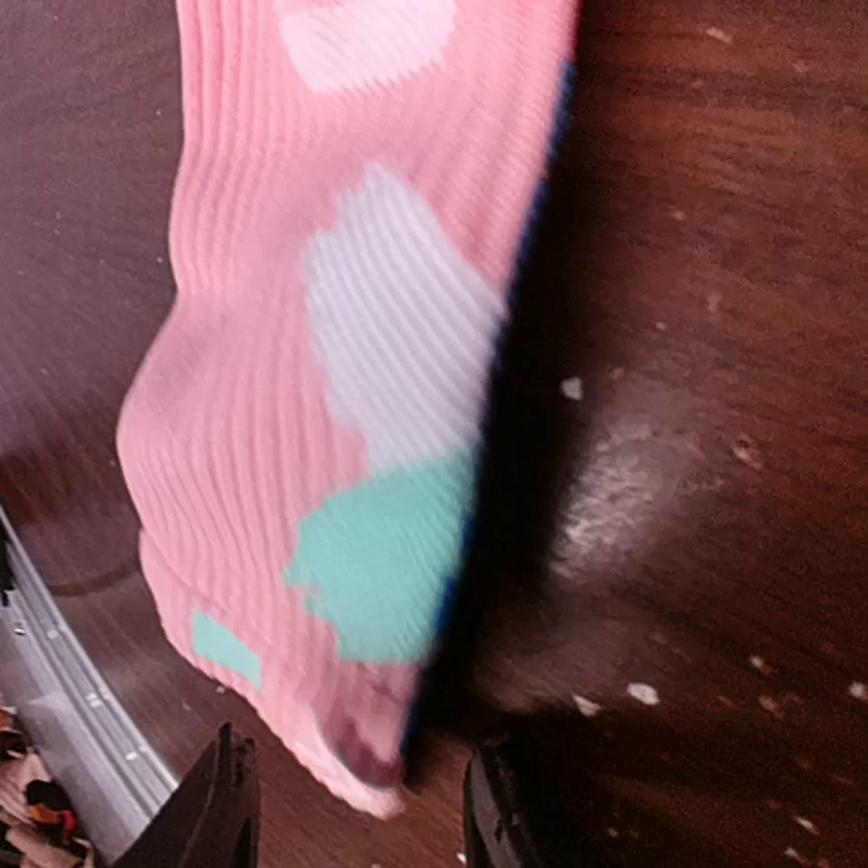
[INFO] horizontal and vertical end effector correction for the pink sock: right 0 centimetres, then up 9 centimetres
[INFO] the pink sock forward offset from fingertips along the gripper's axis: 2 centimetres
